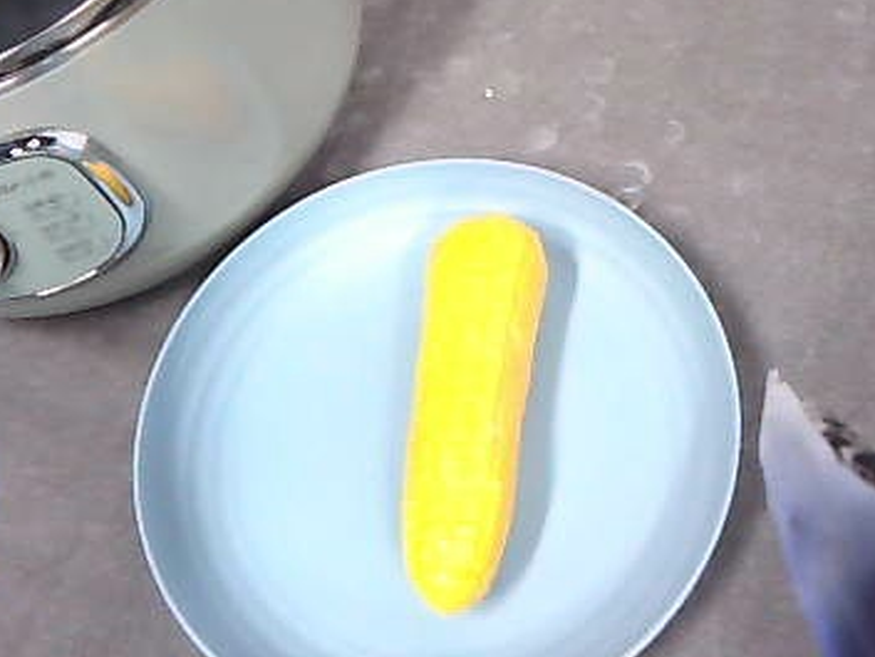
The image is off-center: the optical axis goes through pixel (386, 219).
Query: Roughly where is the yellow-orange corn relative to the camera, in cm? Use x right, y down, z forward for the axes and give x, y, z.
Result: 2.7, 5.7, 35.1
